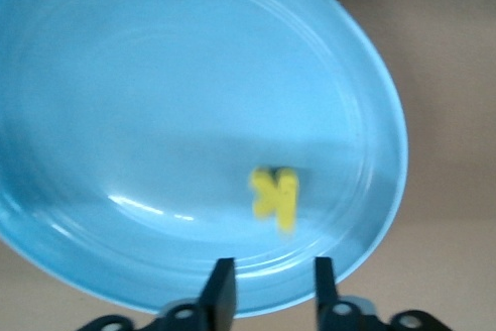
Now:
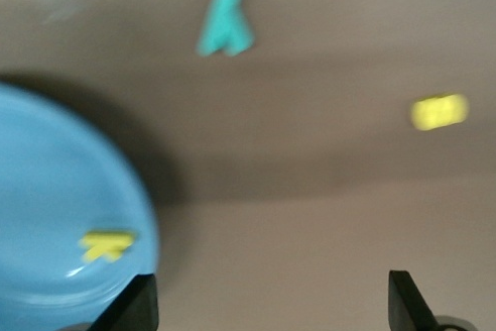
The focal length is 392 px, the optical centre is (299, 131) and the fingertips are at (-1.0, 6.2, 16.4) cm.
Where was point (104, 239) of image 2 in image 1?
[274, 188]
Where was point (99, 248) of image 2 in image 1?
[268, 201]
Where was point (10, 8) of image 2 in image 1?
out of view
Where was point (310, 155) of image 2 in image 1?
out of view
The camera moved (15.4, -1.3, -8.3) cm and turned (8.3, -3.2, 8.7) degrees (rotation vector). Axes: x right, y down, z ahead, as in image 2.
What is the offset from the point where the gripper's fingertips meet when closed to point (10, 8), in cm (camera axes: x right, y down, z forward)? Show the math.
Match in image 1: out of view, so can't triangulate
Estimated depth ≈ 21.7 cm
Right of the camera ≈ -16.2 cm
Down from the camera ≈ -6.9 cm
Offset = (right, down, depth) - fingertips = (-16.2, -6.9, 21.7) - (-1.0, 6.2, 16.4) = (-15.2, -13.1, 5.3) cm
Between the fingers? no
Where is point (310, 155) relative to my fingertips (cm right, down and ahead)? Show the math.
Match in image 1: out of view, so can't triangulate
Estimated depth ≈ 25.0 cm
Right of the camera = (x - centre x) * depth / focal length = (310 - 299) * 25.0 / 392 = 0.7 cm
Down from the camera = (y - centre y) * depth / focal length = (155 - 131) * 25.0 / 392 = 1.5 cm
Offset = (right, down, depth) - fingertips = (0.7, 1.5, 25.0) - (-1.0, 6.2, 16.4) = (1.7, -4.7, 8.6) cm
Between the fingers? no
